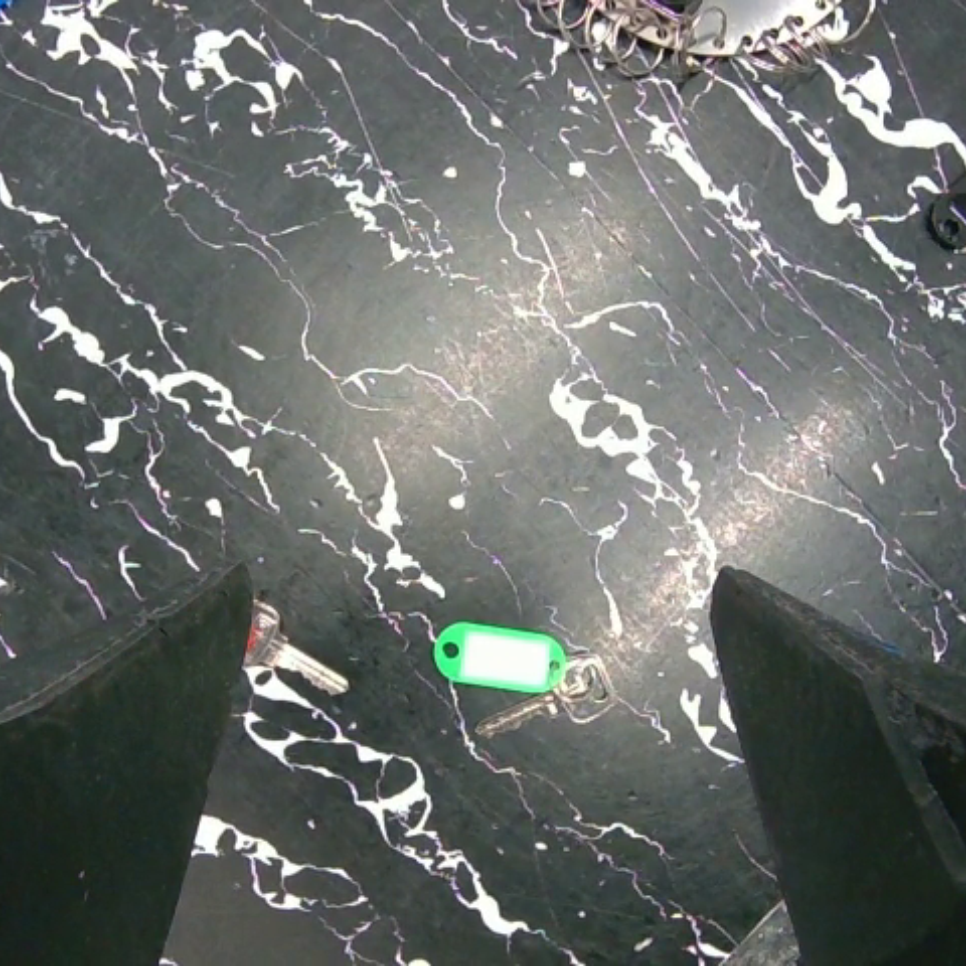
Operator: The length of the green-tagged key at pixel 486,655 is what, in mm? A rough figure will do. Format: JSON
Robot: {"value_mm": 49}
Operator: how wide would u say the green-tagged key at pixel 486,655 is
Answer in mm. A rough figure will do. Format: JSON
Robot: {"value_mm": 21}
Operator: Find the distance between the green-tagged key at pixel 486,655 and the camera. Answer in mm. A rough figure will do. Format: JSON
Robot: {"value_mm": 292}
